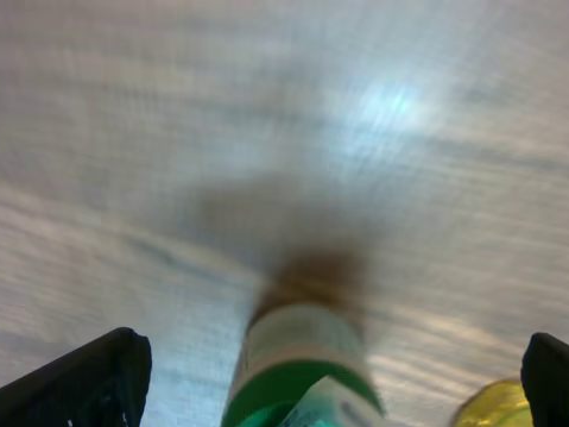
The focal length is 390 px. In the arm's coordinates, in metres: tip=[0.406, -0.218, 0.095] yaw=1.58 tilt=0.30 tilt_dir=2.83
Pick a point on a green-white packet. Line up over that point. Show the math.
Green-white packet: at (335, 406)
Spot straight below the gripper: (308, 242)
Offset right in the picture ≈ 0.004 m
Offset up in the picture ≈ -0.028 m
Picture right, in the arm's axes = (cos(yaw), sin(yaw)) = (cos(1.58), sin(1.58)) = (-0.009, 1.000)
Picture up, in the arm's axes = (-sin(yaw), cos(yaw)) = (-1.000, -0.009)
Move = offset right * picture right + offset up * picture up = 0.004 * (-0.009, 1.000) + (-0.028) * (-1.000, -0.009) = (0.028, 0.004) m
New position = tip + move = (0.406, -0.218) + (0.028, 0.004) = (0.434, -0.214) m
Length of the move = sqrt(0.028^2 + 0.004^2) = 0.028 m
Lined up before the move (within 0.02 m)? 0.028 >= 0.02, so no
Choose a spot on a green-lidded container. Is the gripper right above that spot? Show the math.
Green-lidded container: at (303, 349)
Spot straight below the gripper: (308, 242)
Offset right in the picture ≈ -0.004 m
Offset up in the picture ≈ -0.031 m
Picture right, in the arm's axes = (cos(yaw), sin(yaw)) = (cos(1.58), sin(1.58)) = (-0.009, 1.000)
Picture up, in the arm's axes = (-sin(yaw), cos(yaw)) = (-1.000, -0.009)
Move = offset right * picture right + offset up * picture up = -0.004 * (-0.009, 1.000) + (-0.031) * (-1.000, -0.009) = (0.031, -0.004) m
New position = tip + move = (0.406, -0.218) + (0.031, -0.004) = (0.437, -0.222) m
Length of the move = sqrt(0.031^2 + (-0.004)^2) = 0.031 m
Lined up (within 0.02 m)? 0.031 >= 0.02, so no
